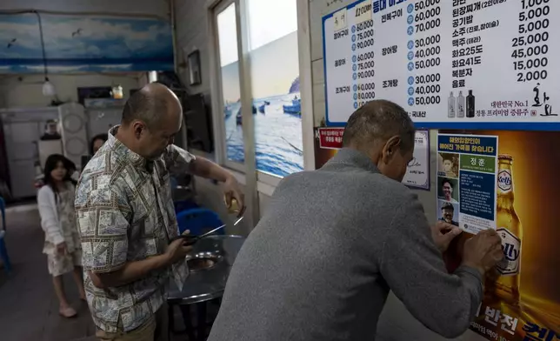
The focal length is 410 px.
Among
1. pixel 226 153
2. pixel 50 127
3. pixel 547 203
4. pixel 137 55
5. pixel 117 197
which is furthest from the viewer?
pixel 50 127

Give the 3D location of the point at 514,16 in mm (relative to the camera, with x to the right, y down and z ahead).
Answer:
(585, -386, 1019)

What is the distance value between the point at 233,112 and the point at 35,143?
721 centimetres

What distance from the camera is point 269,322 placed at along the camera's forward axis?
36.7 inches

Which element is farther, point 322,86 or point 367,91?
point 322,86

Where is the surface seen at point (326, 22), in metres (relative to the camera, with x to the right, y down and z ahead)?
(0.20, -0.65, 1.79)

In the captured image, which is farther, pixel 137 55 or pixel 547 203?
pixel 137 55

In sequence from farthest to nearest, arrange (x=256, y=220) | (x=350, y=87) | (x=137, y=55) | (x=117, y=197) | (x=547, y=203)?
1. (x=137, y=55)
2. (x=256, y=220)
3. (x=350, y=87)
4. (x=117, y=197)
5. (x=547, y=203)

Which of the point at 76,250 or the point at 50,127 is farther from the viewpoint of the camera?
the point at 50,127

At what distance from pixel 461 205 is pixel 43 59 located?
205 inches

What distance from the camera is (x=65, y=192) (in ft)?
11.5

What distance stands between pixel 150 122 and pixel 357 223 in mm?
875

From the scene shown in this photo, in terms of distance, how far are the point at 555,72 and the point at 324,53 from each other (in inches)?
40.5

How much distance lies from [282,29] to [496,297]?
6.20 ft

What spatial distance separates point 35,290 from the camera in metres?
4.11

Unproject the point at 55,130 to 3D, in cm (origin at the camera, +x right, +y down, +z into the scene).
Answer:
(-487, -86, 884)

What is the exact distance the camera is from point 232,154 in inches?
144

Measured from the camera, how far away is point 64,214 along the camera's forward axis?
11.4ft

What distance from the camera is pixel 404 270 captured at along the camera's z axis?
2.91ft

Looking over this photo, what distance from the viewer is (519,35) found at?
39.8 inches

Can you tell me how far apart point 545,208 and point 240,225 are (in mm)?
2629

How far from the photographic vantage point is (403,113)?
42.7 inches

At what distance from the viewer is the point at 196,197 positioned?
4672 millimetres
